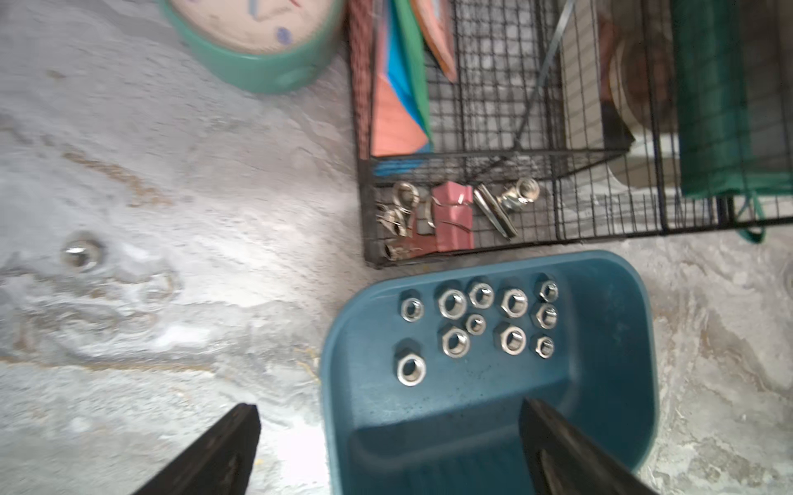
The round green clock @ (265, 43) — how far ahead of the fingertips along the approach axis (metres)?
0.160 metres
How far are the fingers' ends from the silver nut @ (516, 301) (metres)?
0.191 metres
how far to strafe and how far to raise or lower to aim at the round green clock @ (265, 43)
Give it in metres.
left 0.082 metres, then up 0.121 metres
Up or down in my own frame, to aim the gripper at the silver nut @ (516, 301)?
down
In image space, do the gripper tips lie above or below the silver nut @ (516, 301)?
below
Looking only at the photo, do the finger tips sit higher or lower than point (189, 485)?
higher
